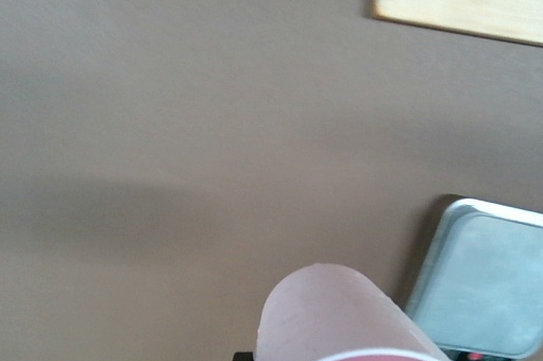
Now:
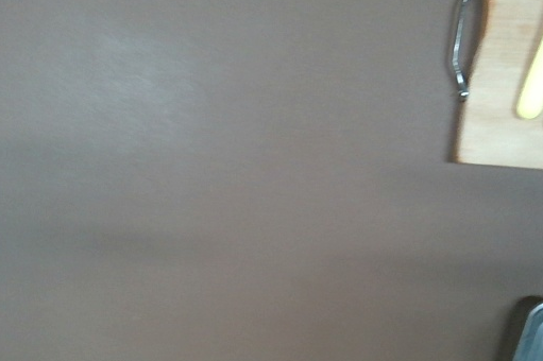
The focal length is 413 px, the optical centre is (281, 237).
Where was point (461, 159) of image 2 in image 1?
[381, 11]
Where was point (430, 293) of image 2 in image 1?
[336, 188]
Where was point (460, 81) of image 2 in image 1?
out of view
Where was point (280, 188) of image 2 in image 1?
[145, 39]
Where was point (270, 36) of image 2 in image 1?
out of view
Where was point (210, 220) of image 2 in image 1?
[51, 81]
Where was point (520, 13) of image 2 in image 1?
out of view
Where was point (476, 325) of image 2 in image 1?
[386, 228]
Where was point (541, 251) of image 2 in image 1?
[463, 140]
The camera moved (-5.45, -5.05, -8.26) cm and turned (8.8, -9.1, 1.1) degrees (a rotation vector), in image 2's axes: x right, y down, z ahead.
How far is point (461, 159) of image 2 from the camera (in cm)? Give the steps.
Match in image 1: (381, 11)
Lens distortion: small
Corrected for the turn = (381, 11) rotated by (-8.8, 9.1, -1.1) degrees = (440, 76)
Disparity in y = 76 - 159 = -83 px
Pixels from centre = 76 - 237 = -161 px
Depth = (focal length * move down - pixels from centre * move ahead) / disparity = (413 * (-5.05) - (-161) * (-8.26)) / (-83) = (-2085.65 - 1329.86) / (-83) = -3415.51 / (-83) = 41.2 cm
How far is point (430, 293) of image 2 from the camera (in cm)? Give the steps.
Match in image 1: (336, 188)
Lens distortion: small
Corrected for the turn = (336, 188) rotated by (-8.8, 9.1, -1.1) degrees = (404, 249)
Disparity in y = 249 - 293 = -44 px
Pixels from centre = 249 - 237 = 12 px
Depth = (focal length * move down - pixels from centre * move ahead) / disparity = (413 * (-5.05) - 12 * (-8.26)) / (-44) = (-2085.65 - (-99.12)) / (-44) = -1986.53 / (-44) = 45.1 cm
